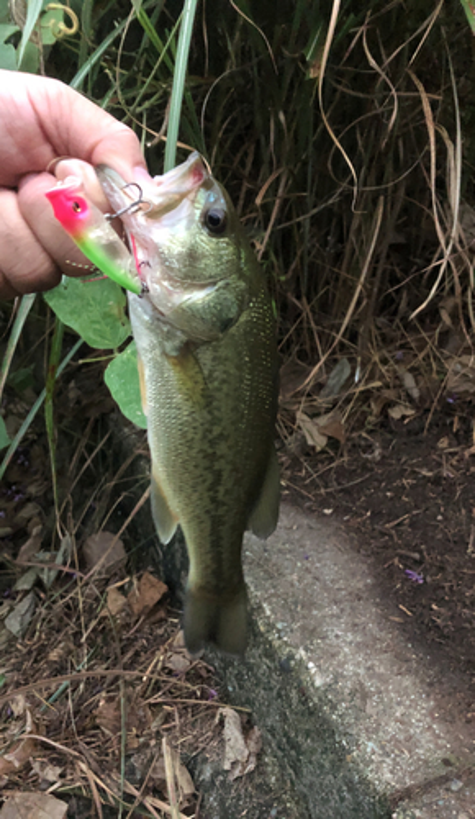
(1) Estimate how far from the lens pixel (49, 254) is.
Solution: 400mm
(2) Which is further off, the green fish body at pixel (203, 390) or the fishing lure at pixel (97, 233)?
Solution: the green fish body
(3) How far is pixel (51, 131) from me, looking through this camera?
Solution: 388mm
(4) Compute the depth of pixel (161, 262) in camera coordinates.
Solution: 368mm
(5) What's the camera depth reading for pixel (316, 692)?
Solution: 476mm
(6) Roughly how far is the green fish body at pixel (203, 390) from the fishing lure at pixel (97, 233) in the actual scene?
Solution: 101mm
